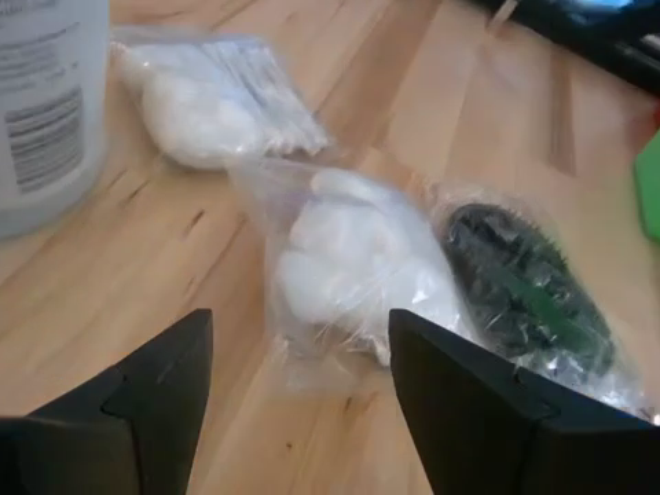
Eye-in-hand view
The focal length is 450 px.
* **the barcode label vertical alignment error from the gripper's centerline, hand camera:** Up by 1.8 in.
* **L/R of the barcode label w.r.t. gripper:** Left.
* **TCP to the barcode label along tool axis:** 1.4 in.
